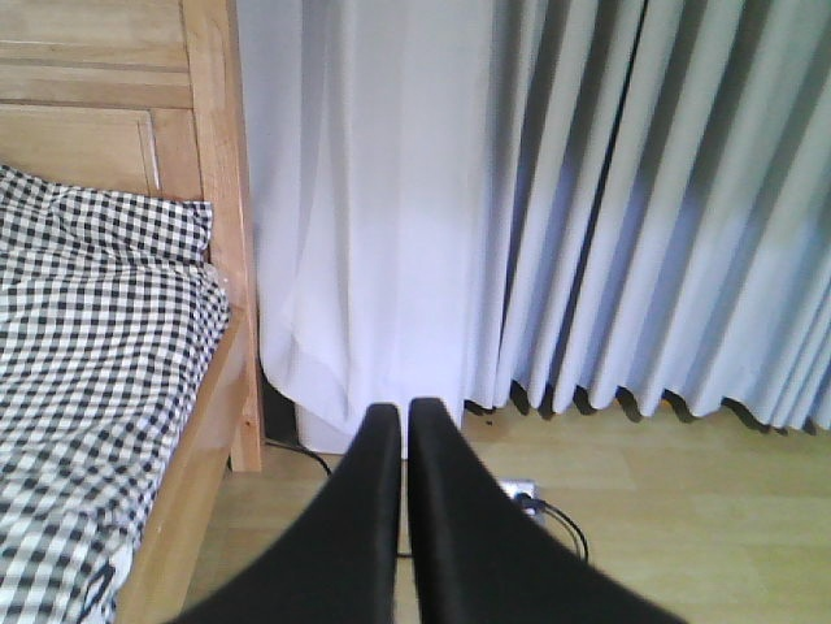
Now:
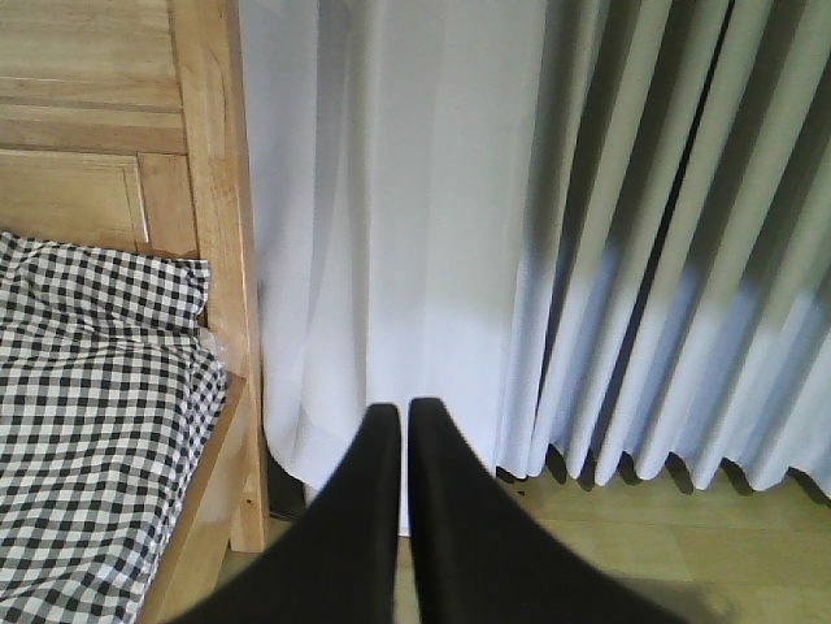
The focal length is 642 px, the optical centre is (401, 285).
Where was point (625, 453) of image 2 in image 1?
[579, 386]
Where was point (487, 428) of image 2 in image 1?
[456, 355]
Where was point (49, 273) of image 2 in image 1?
[76, 211]
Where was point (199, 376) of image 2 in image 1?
[206, 298]
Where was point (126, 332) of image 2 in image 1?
[143, 261]
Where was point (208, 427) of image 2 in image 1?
[215, 339]
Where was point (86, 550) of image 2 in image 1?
[127, 408]
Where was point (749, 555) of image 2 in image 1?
[688, 469]
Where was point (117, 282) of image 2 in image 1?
[134, 220]
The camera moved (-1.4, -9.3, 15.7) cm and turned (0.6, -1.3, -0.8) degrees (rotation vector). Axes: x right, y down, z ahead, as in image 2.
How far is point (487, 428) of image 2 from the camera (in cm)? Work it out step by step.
In image 1: (456, 355)
Lens distortion: small
Without the rotation = (456, 355) rotated by (-0.6, 1.3, 0.8) degrees = (470, 363)
Parallax in y = 363 - 428 = -65 px
Pixels from centre = 363 - 285 = 78 px
Depth = (focal length * move down - pixels from centre * move ahead) / parallax = (642 * (-9.3) - 78 * 15.7) / (-65) = (-5970.6 - 1224.6) / (-65) = -7195.2 / (-65) = 110.7 cm
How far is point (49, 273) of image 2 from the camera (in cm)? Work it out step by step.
In image 1: (76, 211)
Lens distortion: small
Without the rotation = (76, 211) rotated by (-0.6, 1.3, 0.8) degrees = (95, 214)
Parallax in y = 214 - 273 = -59 px
Pixels from centre = 214 - 285 = -71 px
Depth = (focal length * move down - pixels from centre * move ahead) / parallax = (642 * (-9.3) - (-71) * 15.7) / (-59) = (-5970.6 - (-1114.7)) / (-59) = -4855.9 / (-59) = 82.3 cm
